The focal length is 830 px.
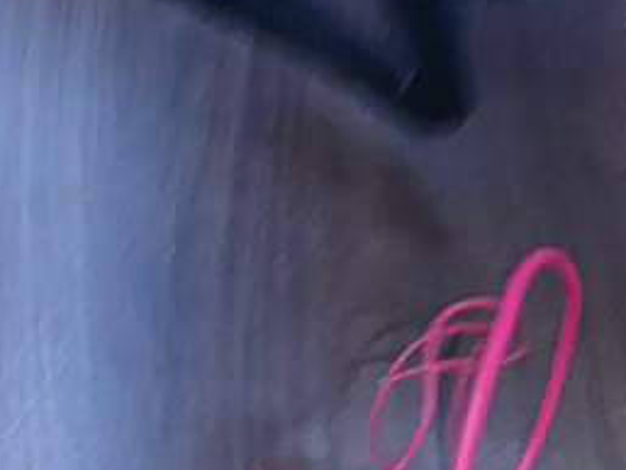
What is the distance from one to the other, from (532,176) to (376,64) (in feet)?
0.480

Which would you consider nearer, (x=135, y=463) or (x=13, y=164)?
(x=135, y=463)

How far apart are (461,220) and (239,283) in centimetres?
8.6

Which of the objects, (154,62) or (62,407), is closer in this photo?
(62,407)

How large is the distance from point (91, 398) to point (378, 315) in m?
0.108

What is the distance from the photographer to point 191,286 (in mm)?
298

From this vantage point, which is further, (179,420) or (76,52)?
(76,52)

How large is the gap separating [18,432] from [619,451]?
0.219 metres

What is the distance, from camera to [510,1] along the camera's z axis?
33.3cm

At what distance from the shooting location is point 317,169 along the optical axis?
31.1 centimetres

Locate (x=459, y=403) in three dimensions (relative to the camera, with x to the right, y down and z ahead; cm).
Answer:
(5.1, 6.0, 28.9)

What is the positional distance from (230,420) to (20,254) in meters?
0.099

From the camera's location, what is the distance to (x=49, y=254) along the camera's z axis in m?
0.300

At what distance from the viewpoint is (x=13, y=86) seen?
316mm

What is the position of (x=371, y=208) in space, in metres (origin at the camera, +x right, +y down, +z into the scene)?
(0.022, -0.010, 0.307)

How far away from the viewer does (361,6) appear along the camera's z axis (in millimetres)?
330

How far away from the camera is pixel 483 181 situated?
12.27 inches

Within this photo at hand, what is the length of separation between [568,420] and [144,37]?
0.725 ft

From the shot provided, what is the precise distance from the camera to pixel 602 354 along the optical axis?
0.295 meters

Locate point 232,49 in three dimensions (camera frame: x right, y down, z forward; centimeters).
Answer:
(-3.3, -7.3, 32.3)

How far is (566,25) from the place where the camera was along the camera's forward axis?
331 mm
